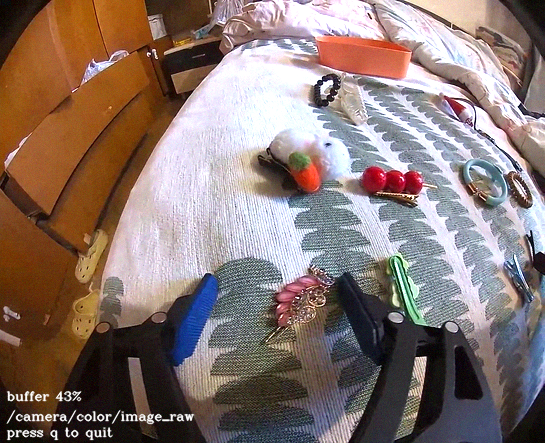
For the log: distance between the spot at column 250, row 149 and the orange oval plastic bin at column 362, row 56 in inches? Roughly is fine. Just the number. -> 13
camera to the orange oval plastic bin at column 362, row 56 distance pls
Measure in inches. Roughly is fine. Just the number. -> 11
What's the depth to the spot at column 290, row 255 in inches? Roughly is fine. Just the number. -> 5
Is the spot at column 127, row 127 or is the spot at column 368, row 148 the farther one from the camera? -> spot at column 127, row 127
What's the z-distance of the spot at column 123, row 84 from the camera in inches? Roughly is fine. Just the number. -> 23
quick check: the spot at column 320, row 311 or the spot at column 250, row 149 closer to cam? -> spot at column 320, row 311
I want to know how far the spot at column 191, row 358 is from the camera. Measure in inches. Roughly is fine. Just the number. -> 4
